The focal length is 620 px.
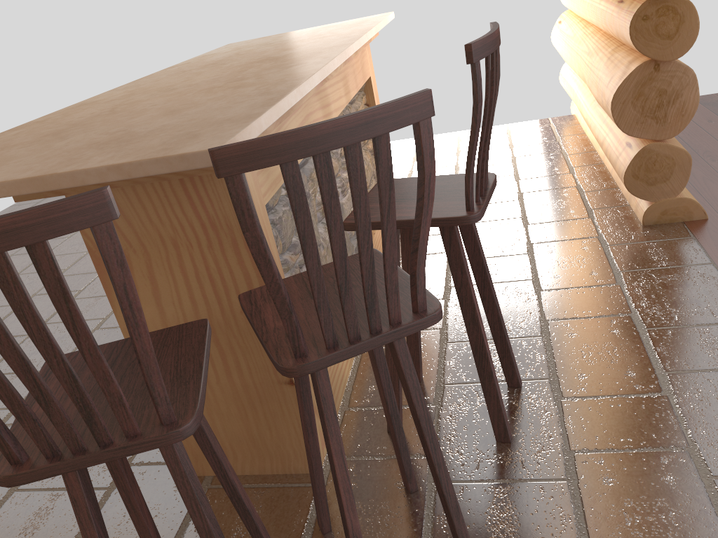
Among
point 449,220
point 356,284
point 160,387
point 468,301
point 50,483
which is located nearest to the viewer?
point 160,387

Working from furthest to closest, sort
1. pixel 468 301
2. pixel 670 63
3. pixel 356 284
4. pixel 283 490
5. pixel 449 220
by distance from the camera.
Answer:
1. pixel 670 63
2. pixel 283 490
3. pixel 468 301
4. pixel 449 220
5. pixel 356 284

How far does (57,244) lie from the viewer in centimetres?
518

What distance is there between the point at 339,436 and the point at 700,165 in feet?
11.8

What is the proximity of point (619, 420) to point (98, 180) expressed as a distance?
1795 mm

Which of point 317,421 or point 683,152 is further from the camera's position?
point 683,152

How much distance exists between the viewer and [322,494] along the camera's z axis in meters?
1.84

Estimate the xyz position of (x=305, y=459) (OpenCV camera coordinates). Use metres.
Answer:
(-0.19, 0.66, 2.16)

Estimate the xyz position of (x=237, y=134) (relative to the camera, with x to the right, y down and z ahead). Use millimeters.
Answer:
(-275, -305, 1403)

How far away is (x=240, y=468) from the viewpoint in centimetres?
223

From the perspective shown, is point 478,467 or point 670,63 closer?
point 478,467

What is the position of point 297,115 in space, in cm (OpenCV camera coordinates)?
(-23, -57, 232)

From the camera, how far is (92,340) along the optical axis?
100cm

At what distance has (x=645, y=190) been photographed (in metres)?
3.32

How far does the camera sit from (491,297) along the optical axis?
220cm

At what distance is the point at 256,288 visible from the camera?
160cm

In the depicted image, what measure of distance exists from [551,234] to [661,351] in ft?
4.06

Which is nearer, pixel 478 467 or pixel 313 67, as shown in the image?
pixel 478 467

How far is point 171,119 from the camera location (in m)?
1.78

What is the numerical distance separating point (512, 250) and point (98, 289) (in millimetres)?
2664

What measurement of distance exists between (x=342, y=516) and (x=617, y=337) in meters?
1.55

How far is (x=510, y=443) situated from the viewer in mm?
2126

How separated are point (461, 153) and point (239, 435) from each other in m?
3.73
